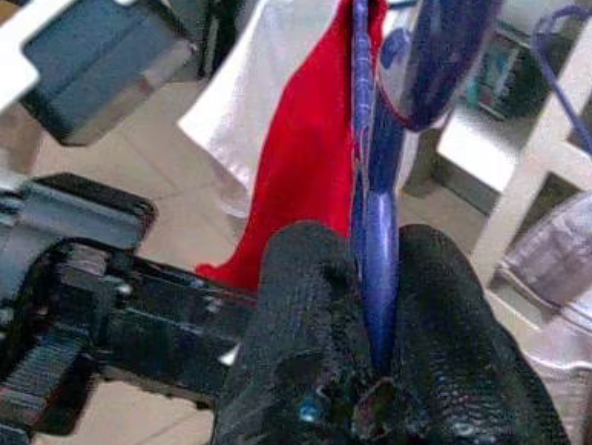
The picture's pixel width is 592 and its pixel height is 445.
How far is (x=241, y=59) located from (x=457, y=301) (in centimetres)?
53.9

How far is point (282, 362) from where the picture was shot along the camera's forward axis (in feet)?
0.214

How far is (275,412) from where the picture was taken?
2.38 inches

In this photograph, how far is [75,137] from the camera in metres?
0.141

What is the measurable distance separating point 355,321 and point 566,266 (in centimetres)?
34.8

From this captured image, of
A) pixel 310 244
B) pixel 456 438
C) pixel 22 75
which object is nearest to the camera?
pixel 456 438

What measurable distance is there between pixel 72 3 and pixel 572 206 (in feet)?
1.057

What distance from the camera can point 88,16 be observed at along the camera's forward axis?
13.7cm

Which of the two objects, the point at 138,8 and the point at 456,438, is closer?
the point at 456,438

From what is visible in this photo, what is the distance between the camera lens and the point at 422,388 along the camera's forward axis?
0.065 metres

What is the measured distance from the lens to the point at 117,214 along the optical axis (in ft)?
0.524

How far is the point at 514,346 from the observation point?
72mm

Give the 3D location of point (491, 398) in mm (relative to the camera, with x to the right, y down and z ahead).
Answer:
(19, 17, 61)

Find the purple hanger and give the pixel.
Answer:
(368, 230)

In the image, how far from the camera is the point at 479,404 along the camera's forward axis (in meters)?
0.061

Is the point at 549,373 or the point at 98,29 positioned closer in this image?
the point at 98,29

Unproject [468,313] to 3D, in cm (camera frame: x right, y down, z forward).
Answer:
(2.0, 1.0, 7.1)
